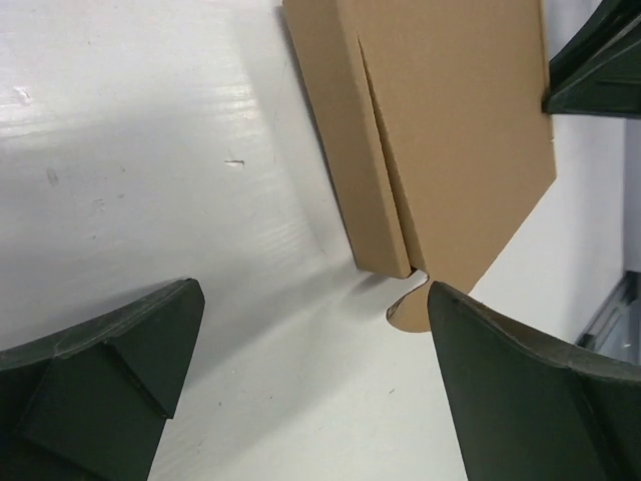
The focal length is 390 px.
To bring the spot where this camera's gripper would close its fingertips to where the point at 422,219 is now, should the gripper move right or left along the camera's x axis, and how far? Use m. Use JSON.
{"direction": "right", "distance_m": 0.050}

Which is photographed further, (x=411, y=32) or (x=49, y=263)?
(x=411, y=32)

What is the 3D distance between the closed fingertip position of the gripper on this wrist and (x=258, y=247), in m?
0.037

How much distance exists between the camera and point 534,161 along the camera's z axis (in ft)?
0.927

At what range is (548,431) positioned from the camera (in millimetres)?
70

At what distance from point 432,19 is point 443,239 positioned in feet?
0.342

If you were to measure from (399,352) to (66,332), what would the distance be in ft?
0.635

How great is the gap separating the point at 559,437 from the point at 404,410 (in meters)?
0.202

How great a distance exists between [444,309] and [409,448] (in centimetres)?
17.5

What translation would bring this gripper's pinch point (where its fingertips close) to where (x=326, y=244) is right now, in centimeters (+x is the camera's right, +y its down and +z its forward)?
(0.5, -1.6, 4.9)

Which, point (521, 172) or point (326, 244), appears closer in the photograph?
point (326, 244)

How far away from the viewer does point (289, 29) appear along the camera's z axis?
0.524ft

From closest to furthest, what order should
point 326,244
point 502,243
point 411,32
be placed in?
point 411,32 < point 326,244 < point 502,243

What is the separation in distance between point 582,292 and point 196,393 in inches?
19.39

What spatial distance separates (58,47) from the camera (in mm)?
120

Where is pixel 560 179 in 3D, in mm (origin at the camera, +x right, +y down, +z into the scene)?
(241, -66, 397)

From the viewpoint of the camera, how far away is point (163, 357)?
119 millimetres

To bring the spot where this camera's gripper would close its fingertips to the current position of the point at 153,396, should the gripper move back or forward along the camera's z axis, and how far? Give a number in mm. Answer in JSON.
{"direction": "back", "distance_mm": 37}

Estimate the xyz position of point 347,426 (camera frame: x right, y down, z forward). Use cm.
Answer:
(1.3, 10.3, 22.1)

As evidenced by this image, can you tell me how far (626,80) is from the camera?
269 mm

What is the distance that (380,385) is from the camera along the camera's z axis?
237 mm

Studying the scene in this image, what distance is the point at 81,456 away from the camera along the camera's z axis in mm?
82

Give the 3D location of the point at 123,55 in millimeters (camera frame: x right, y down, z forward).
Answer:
(-68, -64, 132)

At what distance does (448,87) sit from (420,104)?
0.028 m

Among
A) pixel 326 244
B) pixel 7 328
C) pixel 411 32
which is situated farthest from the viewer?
pixel 326 244

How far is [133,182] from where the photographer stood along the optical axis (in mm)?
138
